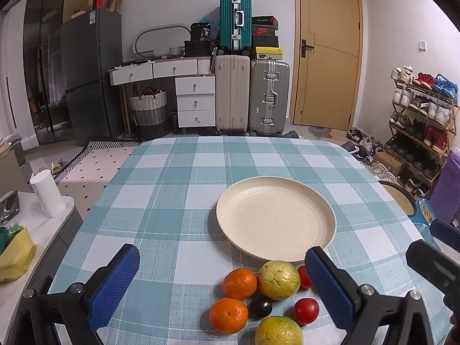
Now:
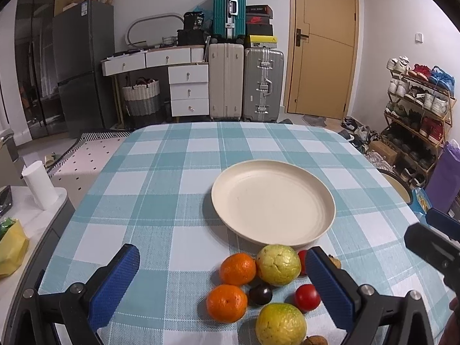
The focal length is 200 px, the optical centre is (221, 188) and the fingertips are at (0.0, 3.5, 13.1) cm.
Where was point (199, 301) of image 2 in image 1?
[202, 312]
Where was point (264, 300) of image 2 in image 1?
[264, 313]
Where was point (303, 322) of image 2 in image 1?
[300, 334]
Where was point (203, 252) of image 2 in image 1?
[208, 266]
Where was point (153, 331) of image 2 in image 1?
[158, 339]
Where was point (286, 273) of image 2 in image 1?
[285, 288]
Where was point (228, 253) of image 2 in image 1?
[231, 268]
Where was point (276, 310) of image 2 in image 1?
[274, 322]
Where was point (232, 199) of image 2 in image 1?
[236, 215]
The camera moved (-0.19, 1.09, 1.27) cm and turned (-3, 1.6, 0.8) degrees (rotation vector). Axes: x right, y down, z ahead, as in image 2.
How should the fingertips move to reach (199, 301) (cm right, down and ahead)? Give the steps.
In image 1: (202, 312)
Lens distortion: too large to triangulate
Estimated depth ≈ 22.2 cm
Right of the camera ≈ -2.8 cm
Down from the camera ≈ 14.2 cm
From the fingertips = (right, down, depth) − fingertips = (-2.8, 14.2, 22.2) − (0.0, 3.5, 13.1) = (-2.8, 10.7, 9.1) cm
Between the fingers? no
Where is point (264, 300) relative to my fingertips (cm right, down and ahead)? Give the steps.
In image 1: (264, 313)
Lens distortion: too large to triangulate
Estimated depth ≈ 20.9 cm
Right of the camera ≈ 5.2 cm
Down from the camera ≈ 13.5 cm
From the fingertips = (right, down, depth) − fingertips = (5.2, 13.5, 20.9) − (0.0, 3.5, 13.1) = (5.2, 10.0, 7.8) cm
Between the fingers? no
